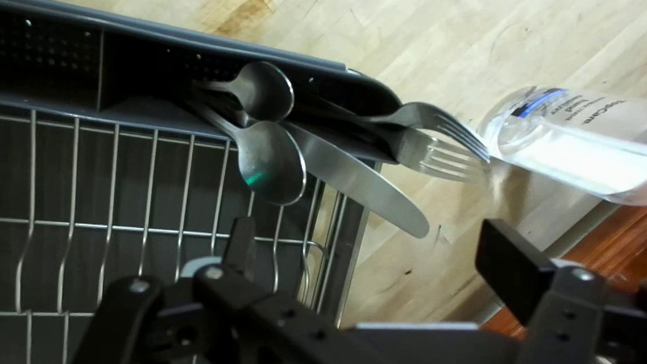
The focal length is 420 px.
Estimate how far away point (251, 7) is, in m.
0.381
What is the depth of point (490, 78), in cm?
46.2
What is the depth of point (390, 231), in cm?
49.8
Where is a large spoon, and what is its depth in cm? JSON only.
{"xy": [272, 163], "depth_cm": 22.2}
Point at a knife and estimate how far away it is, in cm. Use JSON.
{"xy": [363, 180], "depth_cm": 23.0}
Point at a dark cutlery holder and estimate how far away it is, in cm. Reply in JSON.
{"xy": [164, 35], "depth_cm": 23.0}
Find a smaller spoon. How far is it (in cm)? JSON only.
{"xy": [265, 91], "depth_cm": 23.7}
